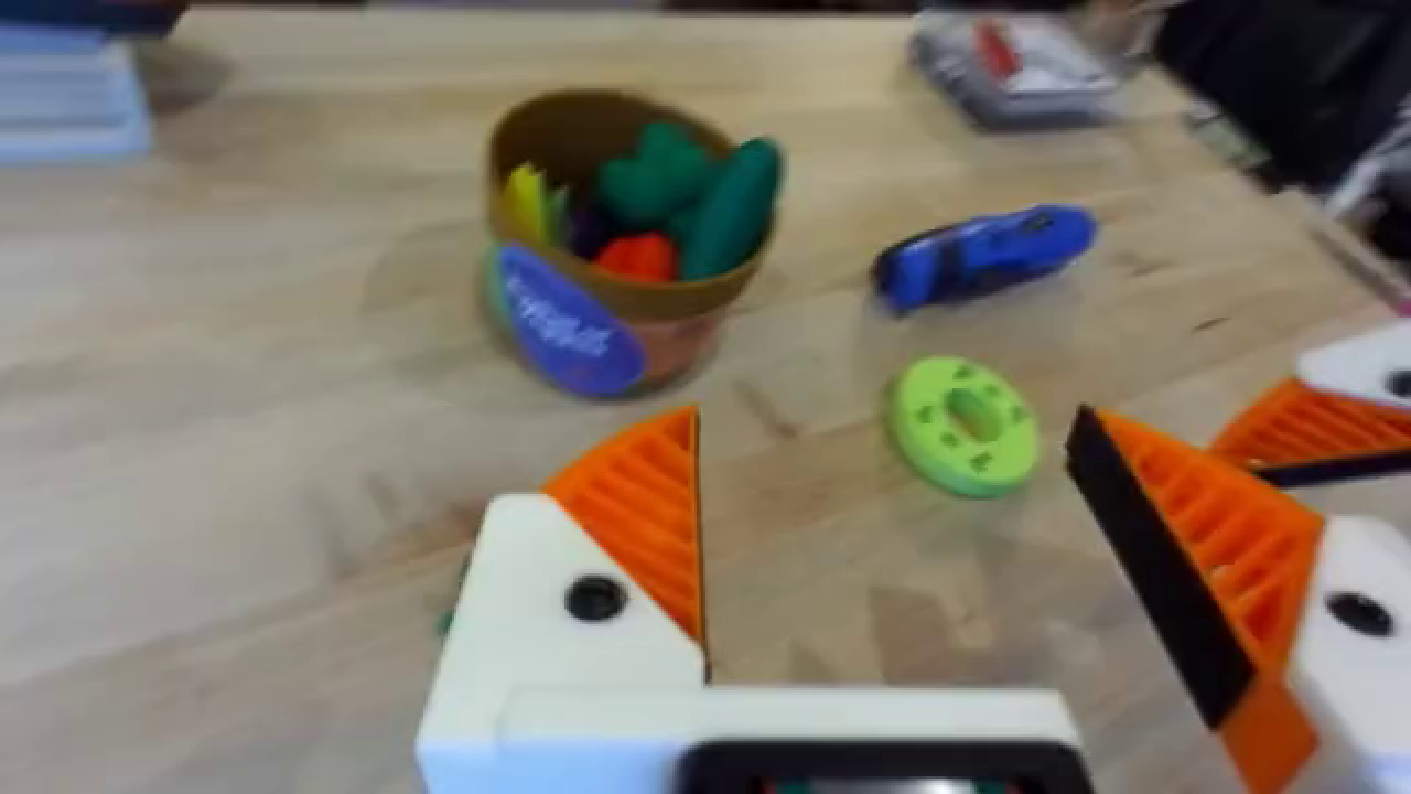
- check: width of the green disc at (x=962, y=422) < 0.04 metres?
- No.
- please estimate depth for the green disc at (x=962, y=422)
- 0.484 metres.
